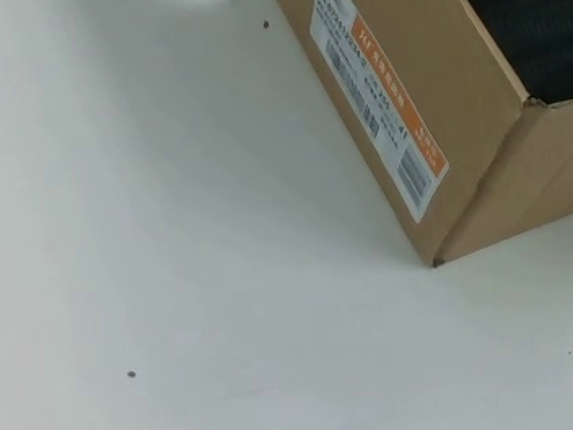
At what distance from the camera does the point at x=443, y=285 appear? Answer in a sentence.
The depth is 42.0 centimetres.
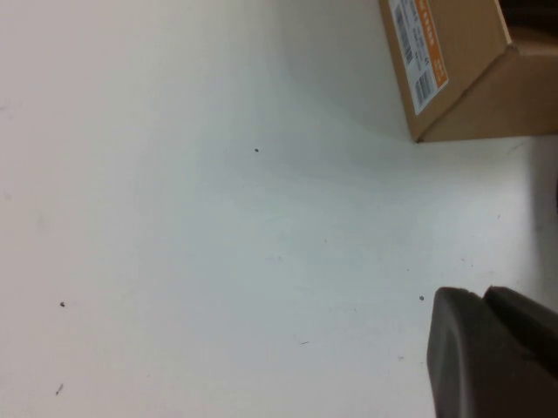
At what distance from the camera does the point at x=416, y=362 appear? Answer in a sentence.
The depth is 36.6 centimetres.
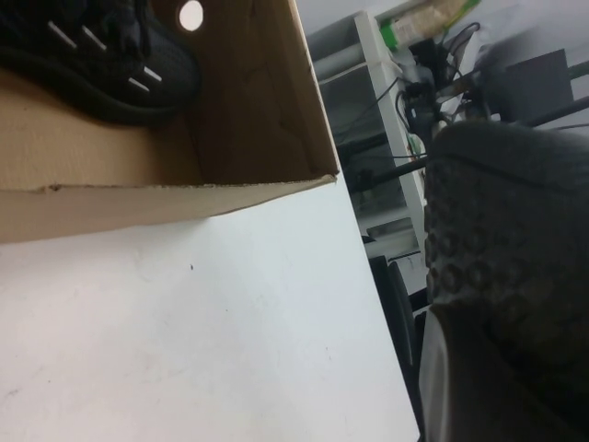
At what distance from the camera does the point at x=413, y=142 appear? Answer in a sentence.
The depth is 134.5 centimetres.
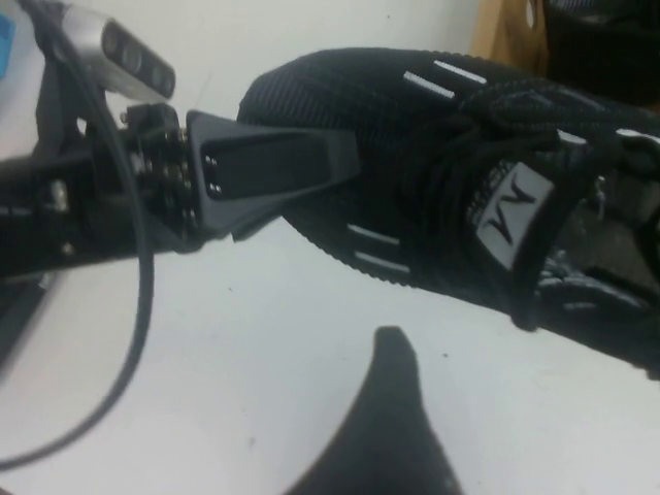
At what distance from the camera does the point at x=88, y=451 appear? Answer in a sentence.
The depth is 66.7 centimetres.
